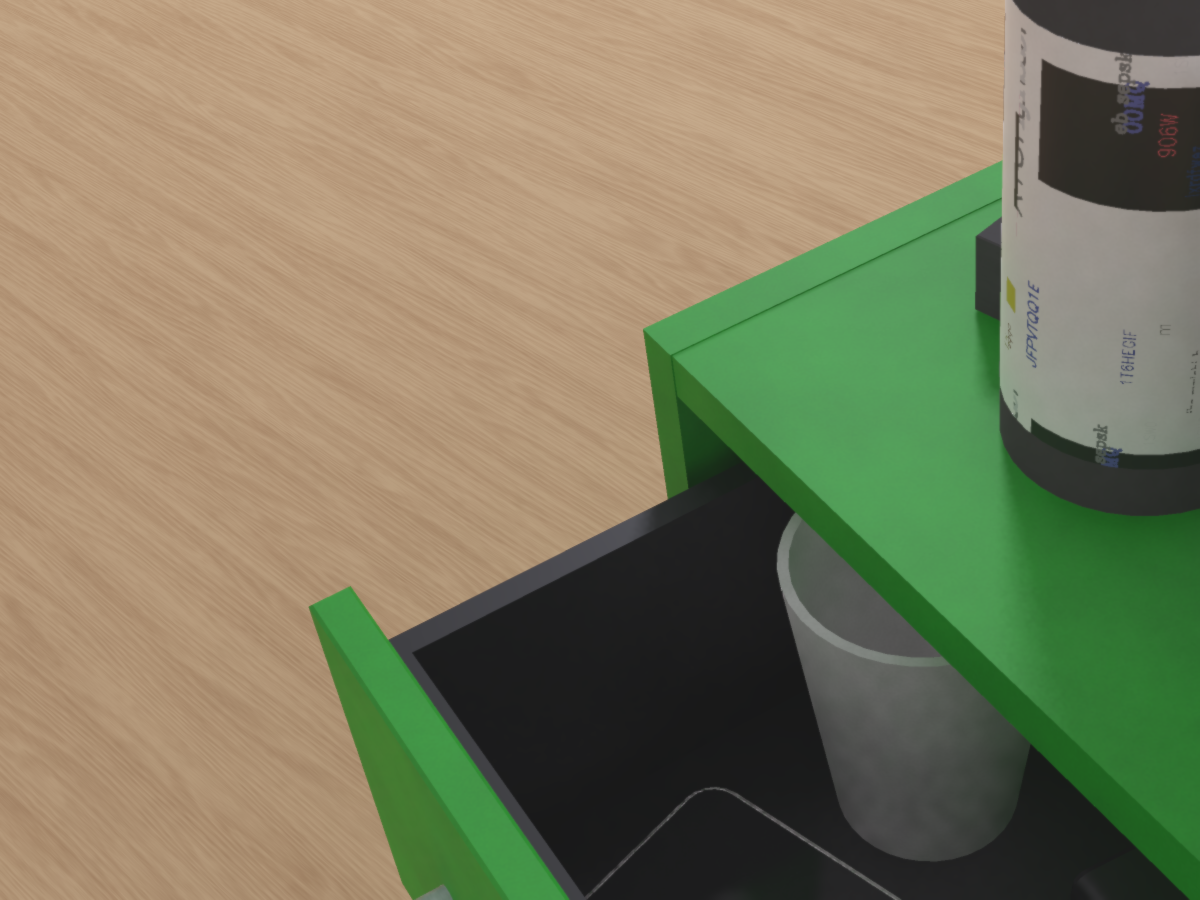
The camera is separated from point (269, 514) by 92.6cm.
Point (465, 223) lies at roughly 108.7cm from the camera.
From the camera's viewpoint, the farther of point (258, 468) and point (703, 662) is point (258, 468).
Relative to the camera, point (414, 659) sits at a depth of 49.6cm.
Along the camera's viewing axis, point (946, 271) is 52.4cm out.
